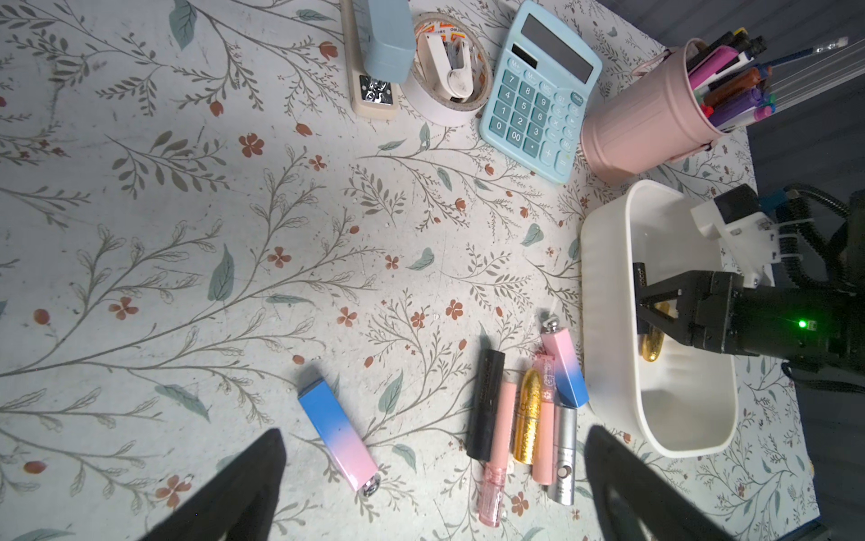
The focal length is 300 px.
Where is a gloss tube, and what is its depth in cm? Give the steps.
Position in the image: (347, 447)
Opposite edges: (308, 386), (373, 492)
Size in the image = √((373 - 308)² + (492 - 386)²) = 124 px
Real size ≈ 8.3 cm
Distance = focal length · real size / size in the image = 300 · 8.3 / 124 = 20.1 cm
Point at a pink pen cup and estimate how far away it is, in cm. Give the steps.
Position in the image: (650, 126)
Opposite edges: (631, 84), (683, 158)
Size in the image = √((683 - 631)² + (158 - 84)²) = 90 px
Real size ≈ 9.1 cm
Distance = focal length · real size / size in the image = 300 · 9.1 / 90 = 30.3 cm
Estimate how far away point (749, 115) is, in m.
0.274
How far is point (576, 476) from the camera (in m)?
0.297
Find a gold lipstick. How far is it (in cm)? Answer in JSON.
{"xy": [530, 395], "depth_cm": 26.9}
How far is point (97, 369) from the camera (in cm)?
16.8
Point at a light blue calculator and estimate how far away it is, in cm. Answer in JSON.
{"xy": [548, 70], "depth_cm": 33.0}
